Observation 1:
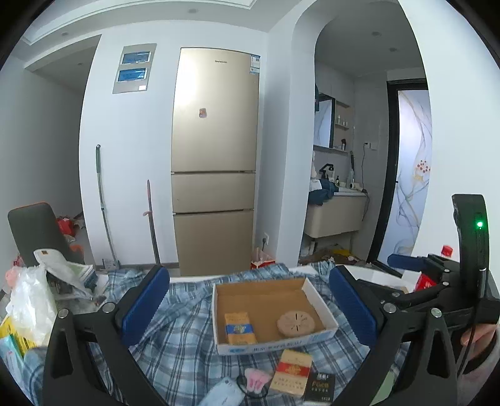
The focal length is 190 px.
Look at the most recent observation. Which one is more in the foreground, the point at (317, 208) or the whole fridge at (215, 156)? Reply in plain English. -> The whole fridge at (215, 156) is in front.
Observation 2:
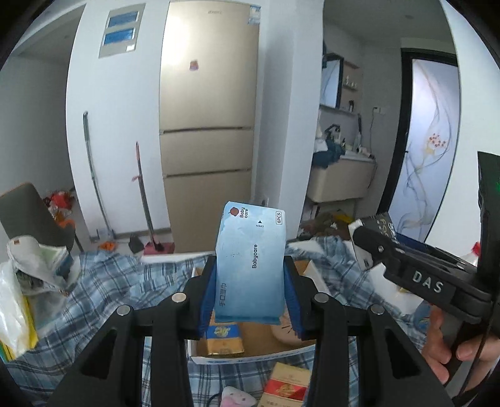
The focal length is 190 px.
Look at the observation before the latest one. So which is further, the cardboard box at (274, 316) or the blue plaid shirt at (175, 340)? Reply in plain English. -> The cardboard box is deeper.
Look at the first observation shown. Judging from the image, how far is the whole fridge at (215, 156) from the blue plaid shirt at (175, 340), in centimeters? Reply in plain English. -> Roughly 100 centimetres in a straight line.
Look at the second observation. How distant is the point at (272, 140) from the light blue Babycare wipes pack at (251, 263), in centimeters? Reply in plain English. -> That's roughly 142 centimetres.
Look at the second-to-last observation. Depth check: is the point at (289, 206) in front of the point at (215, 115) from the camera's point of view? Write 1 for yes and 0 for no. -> 0
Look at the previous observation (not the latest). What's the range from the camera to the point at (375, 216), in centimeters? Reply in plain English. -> It's about 186 centimetres away.
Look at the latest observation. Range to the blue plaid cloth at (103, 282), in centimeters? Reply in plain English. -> Close to 29 centimetres.
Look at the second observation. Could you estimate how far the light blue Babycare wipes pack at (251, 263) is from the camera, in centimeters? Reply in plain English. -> 11 centimetres.
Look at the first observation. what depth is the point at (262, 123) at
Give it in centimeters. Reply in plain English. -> 166 centimetres, roughly.
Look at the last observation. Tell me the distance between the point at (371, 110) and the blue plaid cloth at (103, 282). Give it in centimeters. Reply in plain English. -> The distance is about 244 centimetres.
